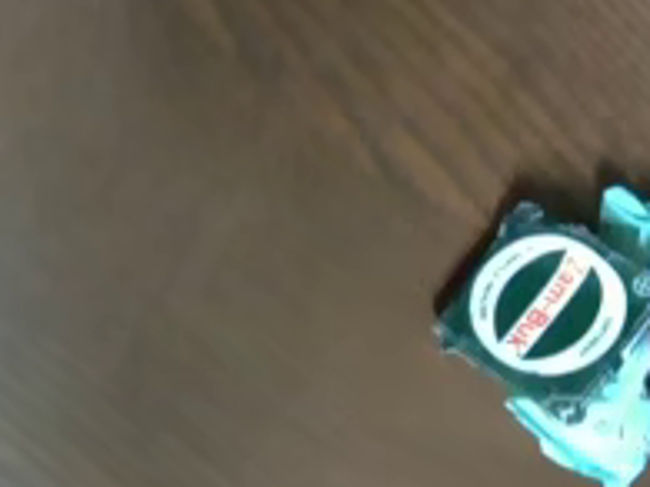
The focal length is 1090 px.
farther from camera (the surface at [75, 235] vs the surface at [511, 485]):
surface at [511, 485]
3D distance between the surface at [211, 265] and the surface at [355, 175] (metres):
0.068
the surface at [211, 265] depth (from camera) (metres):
0.418
